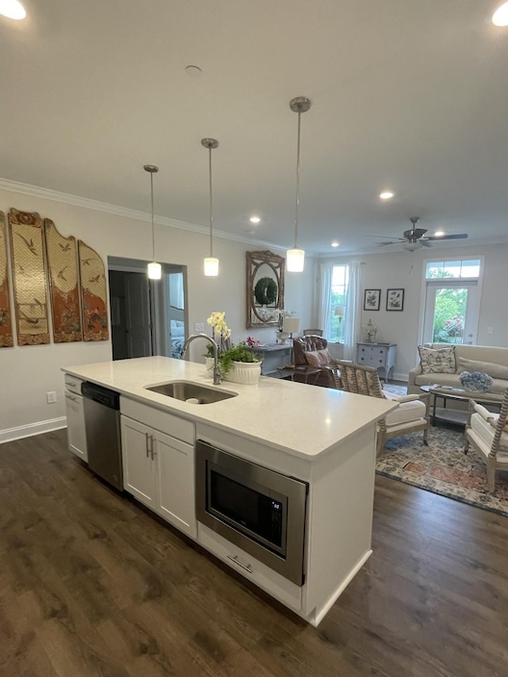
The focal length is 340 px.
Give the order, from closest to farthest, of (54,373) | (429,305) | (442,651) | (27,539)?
(442,651), (27,539), (54,373), (429,305)

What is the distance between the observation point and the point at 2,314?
3762 millimetres

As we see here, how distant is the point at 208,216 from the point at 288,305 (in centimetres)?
307

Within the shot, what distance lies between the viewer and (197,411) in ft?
6.60

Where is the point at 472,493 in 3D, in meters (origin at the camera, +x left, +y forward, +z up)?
(-1.82, 2.67, -1.29)

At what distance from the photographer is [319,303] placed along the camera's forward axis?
26.7 feet

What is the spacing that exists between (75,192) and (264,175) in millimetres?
2199

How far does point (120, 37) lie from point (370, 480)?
265 centimetres

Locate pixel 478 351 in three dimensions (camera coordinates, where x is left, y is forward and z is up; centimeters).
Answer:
(-360, 526, -22)

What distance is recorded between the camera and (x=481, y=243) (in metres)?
5.90

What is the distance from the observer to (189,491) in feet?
6.82

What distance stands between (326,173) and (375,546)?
311 cm

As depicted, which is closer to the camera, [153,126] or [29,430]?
[153,126]

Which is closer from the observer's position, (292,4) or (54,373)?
(292,4)

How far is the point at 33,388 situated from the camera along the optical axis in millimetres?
4049

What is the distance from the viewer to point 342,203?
4142 millimetres

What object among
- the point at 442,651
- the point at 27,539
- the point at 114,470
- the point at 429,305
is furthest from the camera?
the point at 429,305

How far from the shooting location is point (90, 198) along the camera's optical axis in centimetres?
425

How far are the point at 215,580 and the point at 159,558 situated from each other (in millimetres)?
405

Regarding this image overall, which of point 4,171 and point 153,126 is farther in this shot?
point 4,171

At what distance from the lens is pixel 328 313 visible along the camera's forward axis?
8.03 m

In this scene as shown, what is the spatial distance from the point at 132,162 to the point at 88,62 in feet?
4.10

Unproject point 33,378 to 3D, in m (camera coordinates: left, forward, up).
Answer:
(2.49, 4.04, -0.47)
